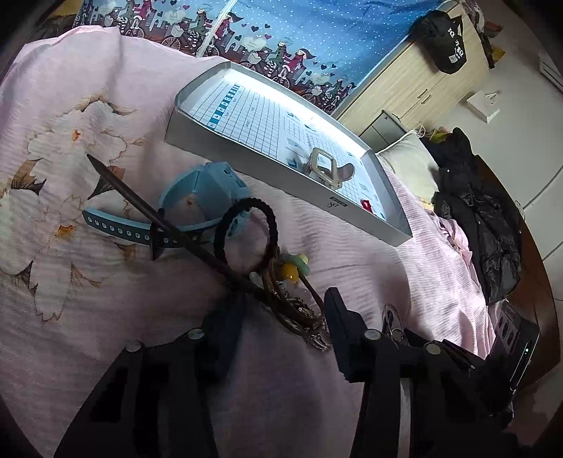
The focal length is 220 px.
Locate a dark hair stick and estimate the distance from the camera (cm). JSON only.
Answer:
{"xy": [168, 225], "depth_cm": 9.8}

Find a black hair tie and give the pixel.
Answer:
(246, 225)

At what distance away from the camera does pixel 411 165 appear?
0.774m

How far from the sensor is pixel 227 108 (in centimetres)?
23.2

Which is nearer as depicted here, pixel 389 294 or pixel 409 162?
pixel 389 294

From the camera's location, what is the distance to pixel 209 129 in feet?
0.494

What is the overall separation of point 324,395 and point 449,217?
2.806ft

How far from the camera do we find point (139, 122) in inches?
5.38

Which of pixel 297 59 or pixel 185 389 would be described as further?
pixel 297 59

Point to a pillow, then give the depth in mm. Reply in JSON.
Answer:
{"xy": [411, 162], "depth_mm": 777}

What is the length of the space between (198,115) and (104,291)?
0.205 metres

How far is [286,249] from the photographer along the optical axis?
0.173 m

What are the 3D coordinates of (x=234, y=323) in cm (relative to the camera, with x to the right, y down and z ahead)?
(-2.1, 3.8, 8.8)

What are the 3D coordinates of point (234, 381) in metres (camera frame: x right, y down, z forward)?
(-0.024, 0.073, 0.090)

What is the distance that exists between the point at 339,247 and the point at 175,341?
17.5cm

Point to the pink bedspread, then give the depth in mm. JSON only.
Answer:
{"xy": [106, 246], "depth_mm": 90}

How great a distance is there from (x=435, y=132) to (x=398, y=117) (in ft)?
0.900

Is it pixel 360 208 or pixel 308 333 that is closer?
pixel 308 333

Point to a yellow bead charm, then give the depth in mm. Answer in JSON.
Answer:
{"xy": [292, 270], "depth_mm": 154}

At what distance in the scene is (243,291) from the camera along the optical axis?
4.47 inches

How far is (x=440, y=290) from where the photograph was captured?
0.309 metres

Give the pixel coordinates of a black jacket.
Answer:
[485,225]

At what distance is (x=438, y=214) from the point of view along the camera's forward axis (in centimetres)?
69.4
